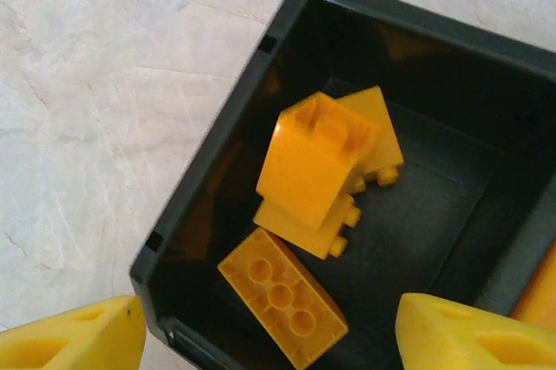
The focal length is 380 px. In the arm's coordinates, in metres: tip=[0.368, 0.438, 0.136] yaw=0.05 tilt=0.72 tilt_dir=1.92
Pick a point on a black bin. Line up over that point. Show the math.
Black bin: at (213, 168)
Where the gripper would land: (318, 286)
Error right in the image ≈ -0.033 m
Error up in the image ≈ 0.048 m
Image right, in the arm's axes = (cos(yaw), sin(yaw)) = (cos(0.05), sin(0.05)) = (0.999, 0.050)
Image up, in the arm's axes = (-sin(yaw), cos(yaw)) = (-0.050, 0.999)
Move = error right × image right + error up × image up = -0.033 × (0.999, 0.050) + 0.048 × (-0.050, 0.999) = (-0.035, 0.046) m
New position = tip + move = (0.368, 0.438) + (-0.035, 0.046) = (0.333, 0.484) m
Length of the move = √((-0.035)² + 0.046²) = 0.058 m
Already lined up (within 0.02 m)? 0.058 ≥ 0.02, so no
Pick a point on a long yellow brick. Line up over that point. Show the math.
Long yellow brick: at (283, 298)
Where the gripper would land: (318, 286)
Error right in the image ≈ -0.017 m
Error up in the image ≈ -0.006 m
Image right, in the arm's axes = (cos(yaw), sin(yaw)) = (cos(0.05), sin(0.05)) = (0.999, 0.050)
Image up, in the arm's axes = (-sin(yaw), cos(yaw)) = (-0.050, 0.999)
Move = error right × image right + error up × image up = -0.017 × (0.999, 0.050) + (-0.006) × (-0.050, 0.999) = (-0.017, -0.007) m
New position = tip + move = (0.368, 0.438) + (-0.017, -0.007) = (0.351, 0.431) m
Length of the move = √((-0.017)² + (-0.007)²) = 0.018 m
Already lined up (within 0.02 m)? 0.018 < 0.02, so yes
